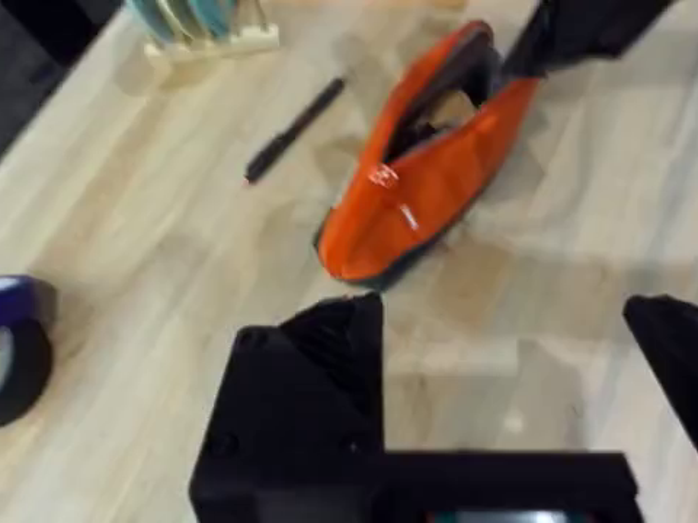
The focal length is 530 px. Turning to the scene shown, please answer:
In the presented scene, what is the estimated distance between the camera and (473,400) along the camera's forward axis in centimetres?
39.7

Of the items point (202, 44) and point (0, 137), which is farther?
point (0, 137)

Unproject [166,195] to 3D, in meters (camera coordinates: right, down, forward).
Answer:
(-0.160, -0.058, 0.479)

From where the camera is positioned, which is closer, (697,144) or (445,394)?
(445,394)

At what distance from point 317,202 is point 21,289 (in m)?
0.233

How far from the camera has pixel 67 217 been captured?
482mm

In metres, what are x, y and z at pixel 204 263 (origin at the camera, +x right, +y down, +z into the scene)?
(-0.121, 0.002, 0.455)

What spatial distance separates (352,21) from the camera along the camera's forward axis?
0.521 meters

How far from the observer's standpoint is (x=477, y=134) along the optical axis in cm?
37.1

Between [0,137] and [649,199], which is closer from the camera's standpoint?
[649,199]

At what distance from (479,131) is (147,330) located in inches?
11.95

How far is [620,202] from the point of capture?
43.5cm

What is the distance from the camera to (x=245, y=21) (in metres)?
0.527

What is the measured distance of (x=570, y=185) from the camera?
17.49 inches

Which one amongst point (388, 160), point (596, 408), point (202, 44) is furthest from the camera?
point (202, 44)

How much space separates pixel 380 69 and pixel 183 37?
0.598ft

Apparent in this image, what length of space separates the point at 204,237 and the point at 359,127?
0.169 meters

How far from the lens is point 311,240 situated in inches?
17.80

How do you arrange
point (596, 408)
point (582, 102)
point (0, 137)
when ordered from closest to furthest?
point (596, 408) → point (582, 102) → point (0, 137)

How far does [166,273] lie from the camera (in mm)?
455

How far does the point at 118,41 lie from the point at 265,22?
0.155 m

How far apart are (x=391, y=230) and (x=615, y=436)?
0.226m

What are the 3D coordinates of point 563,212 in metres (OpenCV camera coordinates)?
(0.182, -0.041, 0.437)
